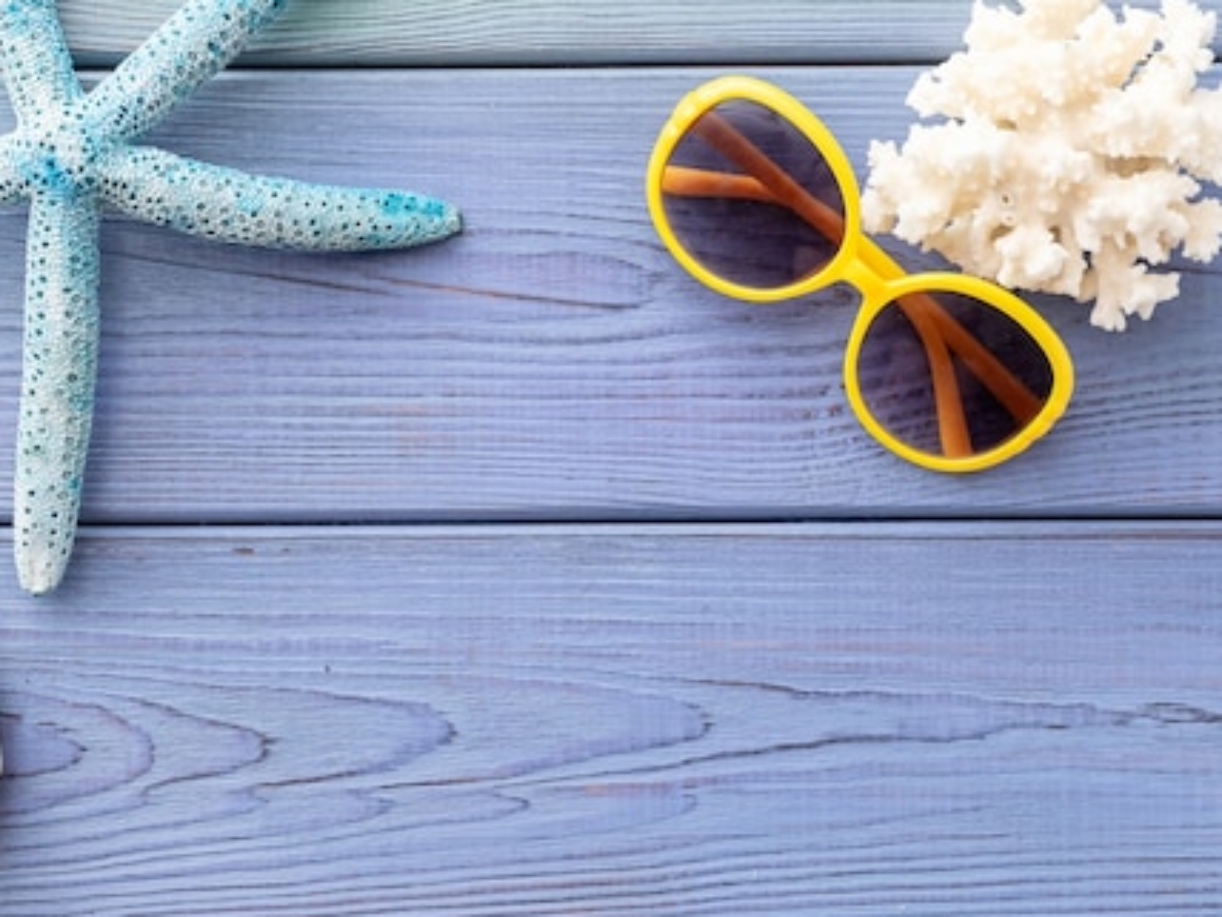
Tell me how far into the scene pixel 1092,795 sits, measured from the camera. Round it.

0.78 meters.

Not the pixel distance, the real one: how far is the starfish arm @ 55,381 from the yellow sunglasses @ 815,238? Round it.

0.22 meters.

distance camera the yellow sunglasses frame
Round it.

0.75 meters.

What's the 3D distance the yellow sunglasses frame @ 860,275 to the blue starfish @ 87,164? Round it.

0.22 meters.

